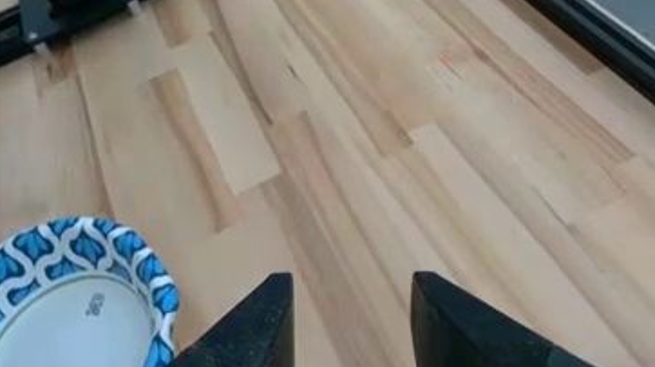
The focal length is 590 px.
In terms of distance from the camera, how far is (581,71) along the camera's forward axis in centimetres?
45.1

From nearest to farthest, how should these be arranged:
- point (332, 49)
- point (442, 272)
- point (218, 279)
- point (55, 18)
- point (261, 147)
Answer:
point (442, 272)
point (218, 279)
point (261, 147)
point (332, 49)
point (55, 18)

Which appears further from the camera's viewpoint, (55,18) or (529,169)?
(55,18)

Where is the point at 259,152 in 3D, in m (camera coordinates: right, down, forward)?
(-0.055, -0.025, 0.468)

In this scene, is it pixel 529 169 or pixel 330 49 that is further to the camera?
pixel 330 49

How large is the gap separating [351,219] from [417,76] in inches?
5.66

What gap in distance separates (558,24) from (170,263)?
1.179ft

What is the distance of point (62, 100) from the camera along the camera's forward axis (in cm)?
56.0

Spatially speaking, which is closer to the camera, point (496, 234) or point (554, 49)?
point (496, 234)

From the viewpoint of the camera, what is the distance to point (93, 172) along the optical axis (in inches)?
19.35

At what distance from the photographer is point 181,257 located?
16.60 inches

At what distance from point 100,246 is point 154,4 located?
329mm

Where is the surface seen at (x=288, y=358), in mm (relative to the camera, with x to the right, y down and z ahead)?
(-6, 27, 90)

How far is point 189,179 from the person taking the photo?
1.527 feet

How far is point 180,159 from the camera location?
48.0cm

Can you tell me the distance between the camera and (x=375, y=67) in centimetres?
50.0

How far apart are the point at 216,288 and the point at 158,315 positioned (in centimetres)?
5.8

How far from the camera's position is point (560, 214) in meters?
0.383

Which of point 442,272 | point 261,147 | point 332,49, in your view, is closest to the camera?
point 442,272

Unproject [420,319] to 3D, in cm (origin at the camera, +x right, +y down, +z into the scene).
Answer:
(1.6, 2.3, 9.9)

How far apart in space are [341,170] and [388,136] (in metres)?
0.046

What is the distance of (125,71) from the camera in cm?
56.6

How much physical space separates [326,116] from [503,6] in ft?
0.610
